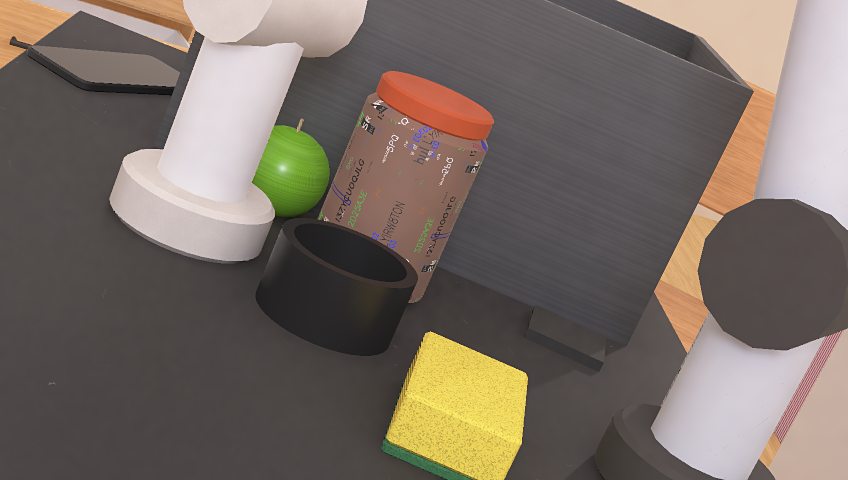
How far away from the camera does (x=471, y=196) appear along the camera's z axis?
1029 millimetres

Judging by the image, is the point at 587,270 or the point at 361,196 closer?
the point at 361,196

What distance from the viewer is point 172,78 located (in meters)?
1.211

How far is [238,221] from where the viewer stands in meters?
0.858

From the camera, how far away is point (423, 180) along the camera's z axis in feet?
2.896

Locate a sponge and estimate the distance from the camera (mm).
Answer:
(458, 413), 705 mm

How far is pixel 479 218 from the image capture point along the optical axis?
1.033 m

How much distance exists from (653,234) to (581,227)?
55 millimetres

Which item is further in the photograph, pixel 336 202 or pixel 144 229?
pixel 336 202

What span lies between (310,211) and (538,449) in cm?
32.3

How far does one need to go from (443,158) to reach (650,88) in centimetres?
20.3

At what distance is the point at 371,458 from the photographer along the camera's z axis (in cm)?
70.3

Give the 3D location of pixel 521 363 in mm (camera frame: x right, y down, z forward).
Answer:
(67, 85, 923)

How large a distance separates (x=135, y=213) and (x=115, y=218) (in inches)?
0.86

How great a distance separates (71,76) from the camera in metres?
1.098

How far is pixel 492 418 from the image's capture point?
71.7cm

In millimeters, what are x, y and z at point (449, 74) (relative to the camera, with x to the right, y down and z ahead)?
(19, -124, 1004)

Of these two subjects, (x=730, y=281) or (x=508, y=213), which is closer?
(x=730, y=281)
